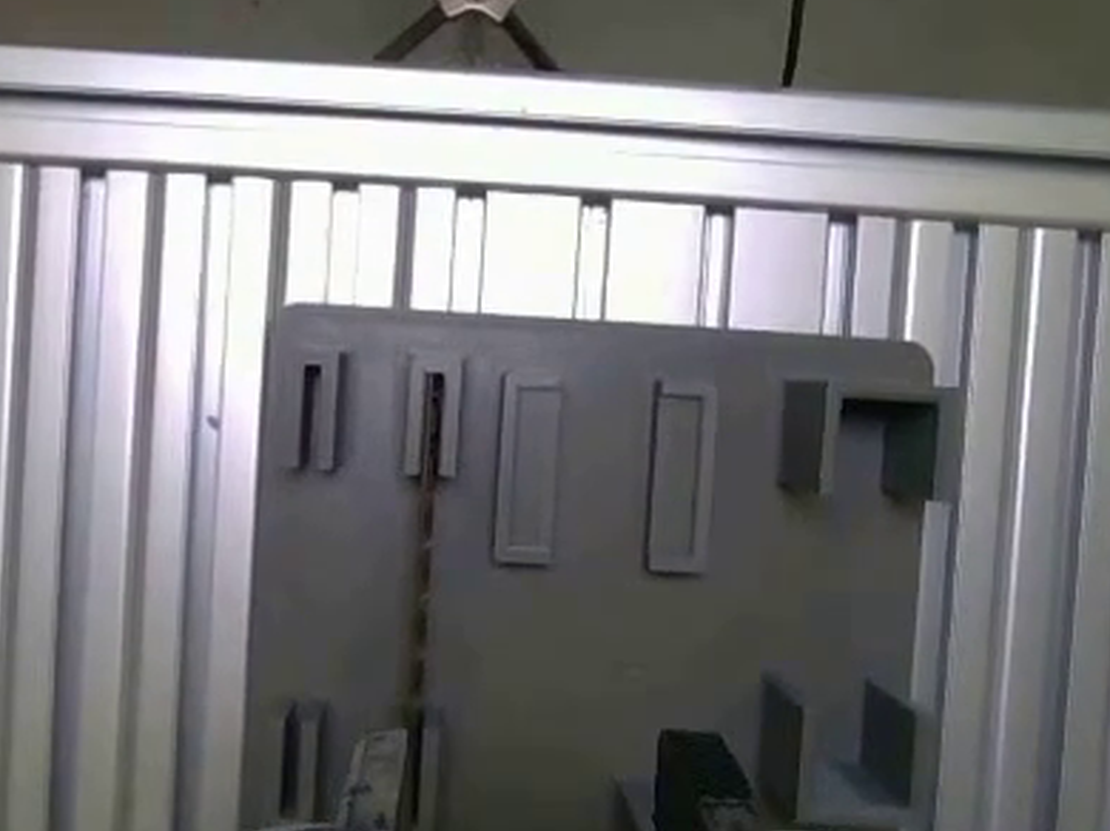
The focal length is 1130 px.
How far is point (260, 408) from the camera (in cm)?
35.5
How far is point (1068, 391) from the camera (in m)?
0.358
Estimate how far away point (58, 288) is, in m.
0.353
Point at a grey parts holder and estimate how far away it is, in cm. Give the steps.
Pixel: (678, 510)
Opposite edges: (252, 642), (905, 682)
Size in pixels = √((905 − 252)² + (682 − 642)²) = 654 px
Actual size ≈ 20.5 cm
Distance from the camera = focal length × actual size / size in pixels = 1130 × 20.5 / 654 = 35.4 cm
